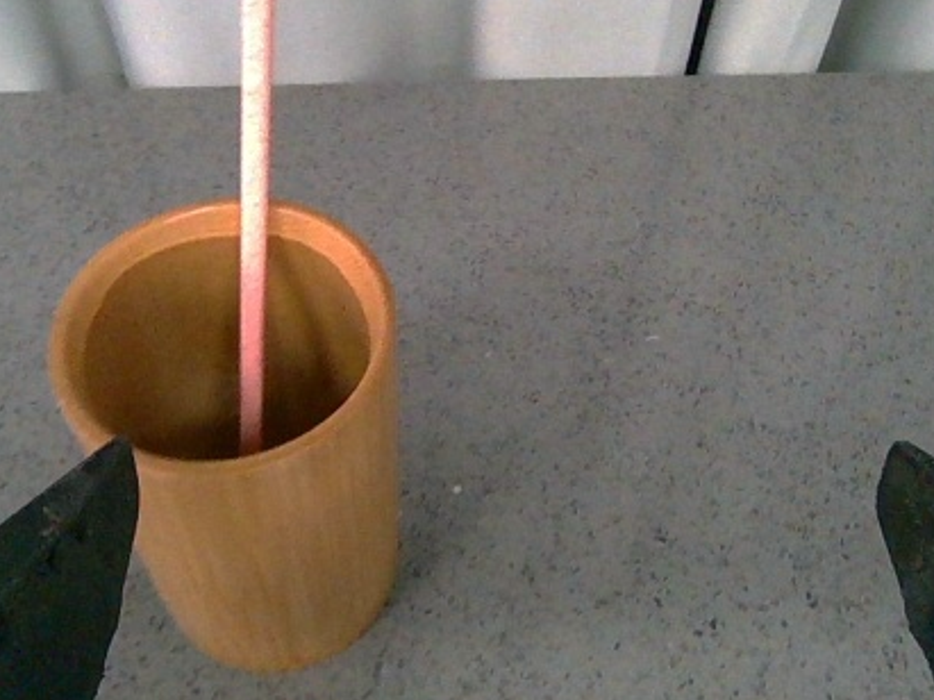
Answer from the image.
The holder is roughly 0.07 metres across.
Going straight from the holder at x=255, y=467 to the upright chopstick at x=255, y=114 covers 0.09 metres.
